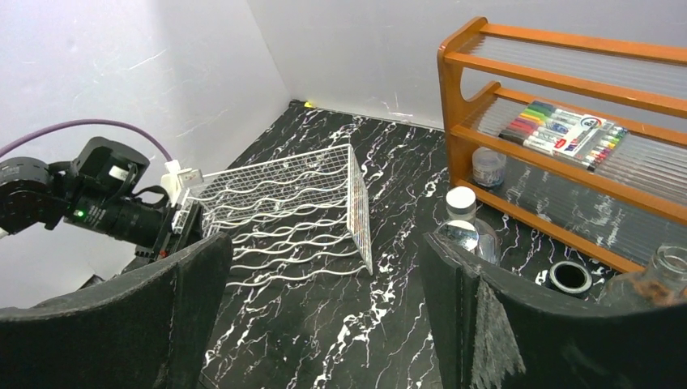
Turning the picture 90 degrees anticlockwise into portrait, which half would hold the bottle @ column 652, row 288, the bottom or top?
top
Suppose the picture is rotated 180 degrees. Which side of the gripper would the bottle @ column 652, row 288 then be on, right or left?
left
